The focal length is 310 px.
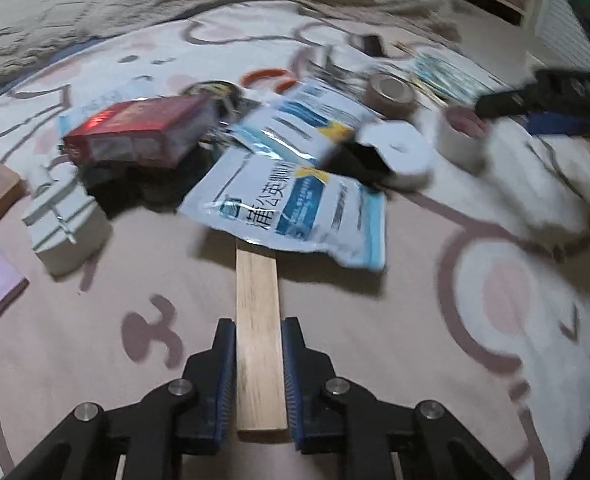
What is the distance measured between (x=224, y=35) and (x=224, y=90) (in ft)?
0.592

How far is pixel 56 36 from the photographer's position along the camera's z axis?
339mm

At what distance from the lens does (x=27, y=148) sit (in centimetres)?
20.5

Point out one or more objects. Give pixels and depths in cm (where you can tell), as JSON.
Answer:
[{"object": "red box", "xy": [138, 131], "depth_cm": 13.5}, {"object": "flat wooden strip", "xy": [257, 292], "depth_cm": 12.9}, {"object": "fluffy white sleeve", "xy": [550, 187]}, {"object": "blue-and-white sachet", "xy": [289, 212], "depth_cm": 13.7}, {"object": "white tape roll", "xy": [402, 152], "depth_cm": 18.5}, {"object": "brown tape roll", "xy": [392, 94], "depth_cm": 20.4}]

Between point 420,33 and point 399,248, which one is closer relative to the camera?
point 399,248

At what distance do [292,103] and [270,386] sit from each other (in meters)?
0.181

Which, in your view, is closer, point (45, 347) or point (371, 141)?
point (45, 347)

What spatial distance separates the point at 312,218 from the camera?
0.138 meters

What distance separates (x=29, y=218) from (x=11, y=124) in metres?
0.226

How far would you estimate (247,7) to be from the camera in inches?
13.57

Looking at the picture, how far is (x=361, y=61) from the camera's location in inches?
11.60

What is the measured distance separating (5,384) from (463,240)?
26.5cm

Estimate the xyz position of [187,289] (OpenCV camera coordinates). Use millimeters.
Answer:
(-50, 23, 137)

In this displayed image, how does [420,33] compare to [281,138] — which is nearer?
[281,138]

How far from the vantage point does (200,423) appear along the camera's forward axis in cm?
6.6

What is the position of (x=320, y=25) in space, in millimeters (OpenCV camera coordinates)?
(45, -298, 356)

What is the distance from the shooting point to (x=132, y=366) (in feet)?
0.368

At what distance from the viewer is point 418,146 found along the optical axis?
0.190 metres
